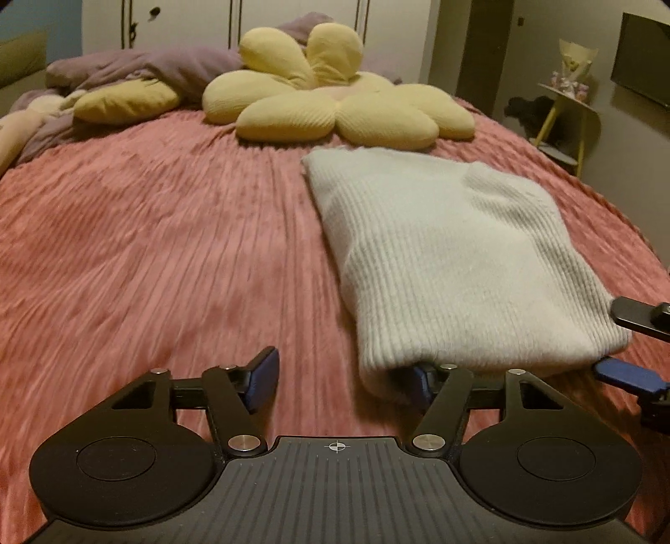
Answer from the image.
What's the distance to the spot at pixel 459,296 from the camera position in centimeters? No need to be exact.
15 centimetres
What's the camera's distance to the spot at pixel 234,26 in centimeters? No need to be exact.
144 centimetres
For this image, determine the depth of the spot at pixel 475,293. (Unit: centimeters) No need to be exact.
15 centimetres
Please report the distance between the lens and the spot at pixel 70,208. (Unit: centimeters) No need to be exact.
28 centimetres
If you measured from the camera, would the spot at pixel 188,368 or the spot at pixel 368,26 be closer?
the spot at pixel 188,368
